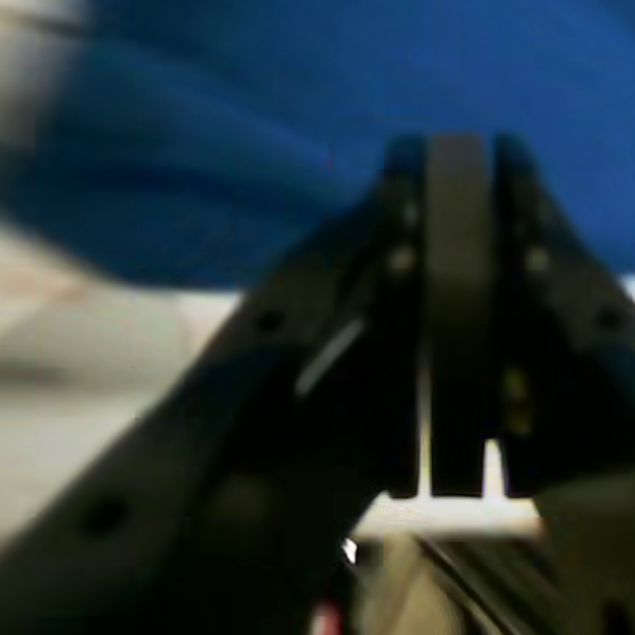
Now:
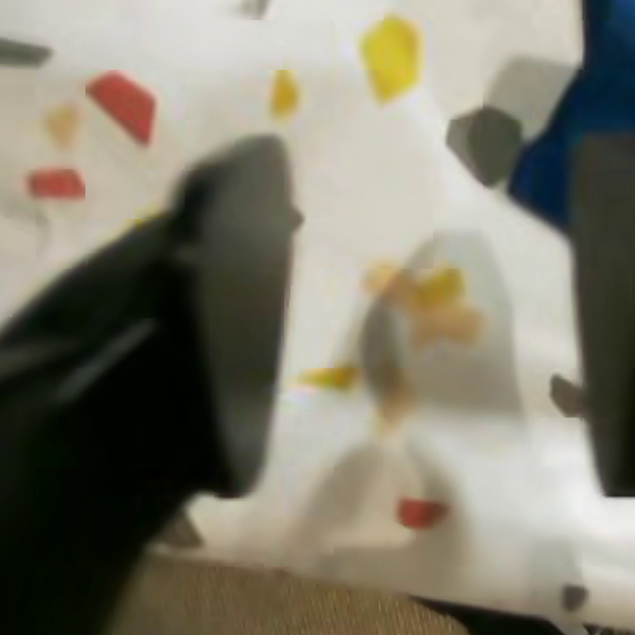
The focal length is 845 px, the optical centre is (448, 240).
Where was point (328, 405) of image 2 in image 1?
out of view
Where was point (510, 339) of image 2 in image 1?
out of view
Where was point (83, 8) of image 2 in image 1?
out of view
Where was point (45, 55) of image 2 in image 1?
out of view
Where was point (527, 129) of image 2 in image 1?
out of view
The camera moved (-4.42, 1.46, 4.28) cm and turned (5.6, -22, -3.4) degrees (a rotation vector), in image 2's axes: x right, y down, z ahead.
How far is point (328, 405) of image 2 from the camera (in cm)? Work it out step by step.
In image 1: out of view, so can't triangulate
Depth by eye ≈ 14.4 cm
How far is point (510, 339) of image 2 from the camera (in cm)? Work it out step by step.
In image 1: out of view, so can't triangulate
Depth by eye ≈ 15.2 cm
